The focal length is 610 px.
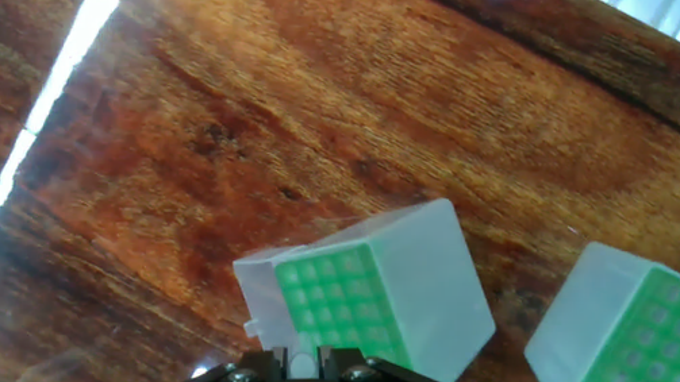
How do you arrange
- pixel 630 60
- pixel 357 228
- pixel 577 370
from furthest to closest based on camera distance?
pixel 630 60 > pixel 357 228 > pixel 577 370

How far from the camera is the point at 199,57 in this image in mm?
544

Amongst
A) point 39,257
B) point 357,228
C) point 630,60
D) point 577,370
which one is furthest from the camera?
point 39,257

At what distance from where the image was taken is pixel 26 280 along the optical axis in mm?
569

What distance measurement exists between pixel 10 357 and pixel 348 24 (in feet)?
1.465

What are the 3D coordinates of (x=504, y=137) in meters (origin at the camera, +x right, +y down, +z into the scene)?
(0.143, -0.047, 0.538)

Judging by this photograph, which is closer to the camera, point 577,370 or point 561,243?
point 577,370

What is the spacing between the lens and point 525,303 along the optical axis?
54.8 centimetres

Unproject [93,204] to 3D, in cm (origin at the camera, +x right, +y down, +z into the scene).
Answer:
(-22.9, 1.3, 56.0)

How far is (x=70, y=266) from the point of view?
56.6 cm

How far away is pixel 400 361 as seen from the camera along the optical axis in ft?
1.333

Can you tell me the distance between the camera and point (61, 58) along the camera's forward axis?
0.550 metres

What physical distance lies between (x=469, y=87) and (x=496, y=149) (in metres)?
0.059

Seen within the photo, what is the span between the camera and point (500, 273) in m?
0.547

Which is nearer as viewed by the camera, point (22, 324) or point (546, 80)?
point (546, 80)

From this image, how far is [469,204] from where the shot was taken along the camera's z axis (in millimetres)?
544

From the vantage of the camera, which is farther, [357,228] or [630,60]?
[630,60]

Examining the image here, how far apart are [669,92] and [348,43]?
0.273 metres

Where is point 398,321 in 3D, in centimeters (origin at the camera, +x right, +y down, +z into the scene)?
(3.8, 8.7, 40.7)

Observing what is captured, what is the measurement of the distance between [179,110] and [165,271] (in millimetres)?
151

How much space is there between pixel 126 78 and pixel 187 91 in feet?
0.188

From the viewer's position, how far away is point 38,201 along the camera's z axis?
1.845ft

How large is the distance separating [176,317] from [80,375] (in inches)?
4.36
